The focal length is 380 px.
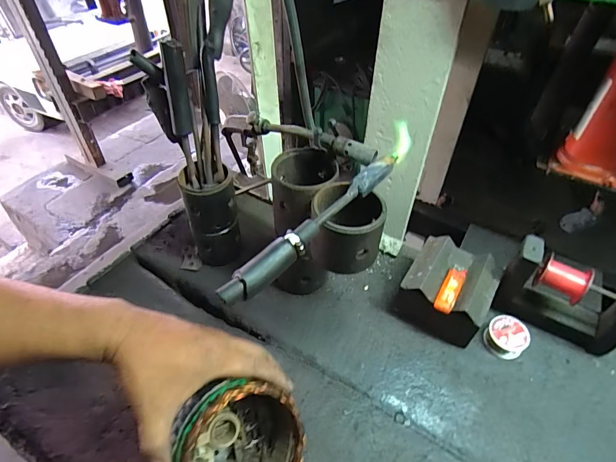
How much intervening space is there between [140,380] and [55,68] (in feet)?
7.44

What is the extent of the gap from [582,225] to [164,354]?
6.990 ft

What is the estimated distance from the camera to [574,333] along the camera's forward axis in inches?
21.58

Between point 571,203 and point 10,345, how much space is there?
7.750 ft

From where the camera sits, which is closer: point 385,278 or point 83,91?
point 385,278

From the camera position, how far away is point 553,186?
2070 millimetres

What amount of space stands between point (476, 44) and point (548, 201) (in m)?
1.68

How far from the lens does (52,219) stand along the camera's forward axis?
2275mm

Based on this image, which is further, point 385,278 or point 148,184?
point 148,184

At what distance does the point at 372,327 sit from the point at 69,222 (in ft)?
7.41

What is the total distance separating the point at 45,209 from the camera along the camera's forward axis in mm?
2345

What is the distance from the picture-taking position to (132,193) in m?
2.48

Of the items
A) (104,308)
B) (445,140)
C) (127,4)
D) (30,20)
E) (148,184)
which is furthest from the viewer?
(148,184)

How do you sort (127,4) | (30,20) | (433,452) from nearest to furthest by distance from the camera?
1. (433,452)
2. (30,20)
3. (127,4)

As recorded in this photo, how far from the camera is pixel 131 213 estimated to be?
234.7 cm

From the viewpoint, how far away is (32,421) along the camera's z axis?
0.51m

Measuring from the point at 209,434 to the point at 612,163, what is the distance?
0.75m

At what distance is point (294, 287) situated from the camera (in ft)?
2.06

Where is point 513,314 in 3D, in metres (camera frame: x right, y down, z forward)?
(0.312, 0.127, 0.573)

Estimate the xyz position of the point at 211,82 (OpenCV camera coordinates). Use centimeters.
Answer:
(-13.2, -20.3, 52.0)

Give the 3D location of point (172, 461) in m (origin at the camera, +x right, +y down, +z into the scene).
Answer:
(-0.119, 0.202, 0.332)

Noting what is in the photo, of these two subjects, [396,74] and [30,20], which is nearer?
[396,74]

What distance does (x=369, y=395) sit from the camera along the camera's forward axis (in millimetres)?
523
